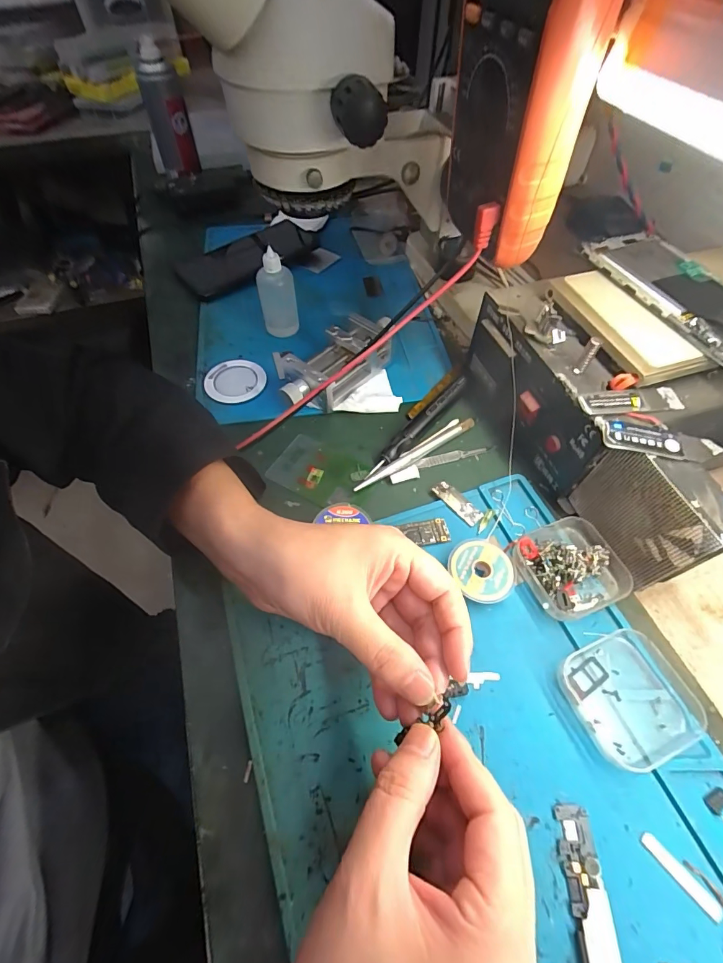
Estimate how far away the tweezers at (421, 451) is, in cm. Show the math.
Opposite edges: (354, 491), (471, 418)
Actual size parallel to the image plane: about 11.8 cm
Size in pixels = sqrt((471 - 354)^2 + (491 - 418)^2) = 138 px
Focal length: about 410 px
Distance = focal length * actual size / size in pixels = 410 * 11.8 / 138 = 35.1 cm
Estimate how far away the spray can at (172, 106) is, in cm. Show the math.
Opposite edges: (144, 35), (185, 176)
Actual size parallel to the image plane: about 20.3 cm
Size in pixels = sqrt((185 - 144)^2 + (176 - 35)^2) = 147 px
Distance = focal length * actual size / size in pixels = 410 * 20.3 / 147 = 56.6 cm
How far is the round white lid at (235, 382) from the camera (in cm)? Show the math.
Opposite edges: (203, 382), (267, 382)
Actual size parallel to the image plane: about 6.1 cm
Size in pixels = 267 - 203 = 64 px
Distance = focal length * actual size / size in pixels = 410 * 6.1 / 64 = 39.1 cm
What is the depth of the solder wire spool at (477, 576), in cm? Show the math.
Opposite edges: (448, 569), (514, 569)
Actual size parallel to the image plane: about 4.6 cm
Size in pixels = 514 - 448 = 66 px
Distance = focal length * actual size / size in pixels = 410 * 4.6 / 66 = 28.6 cm
